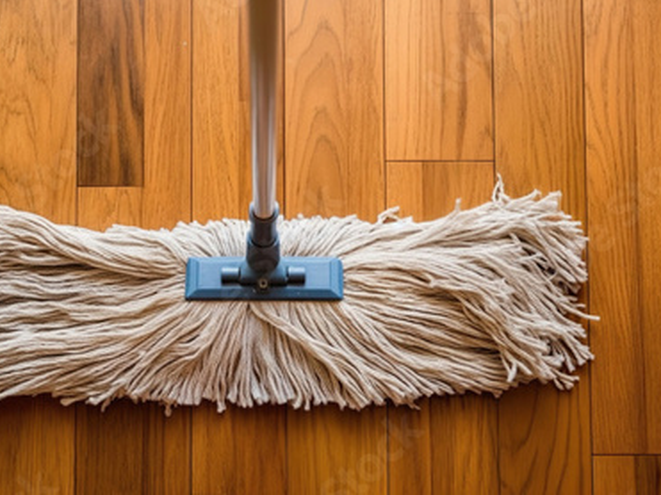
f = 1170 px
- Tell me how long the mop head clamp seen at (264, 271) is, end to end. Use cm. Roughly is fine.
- Around 13 centimetres.
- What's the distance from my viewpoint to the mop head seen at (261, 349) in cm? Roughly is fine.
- Around 102 centimetres.
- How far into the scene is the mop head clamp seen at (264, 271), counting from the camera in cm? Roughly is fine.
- Around 101 centimetres.
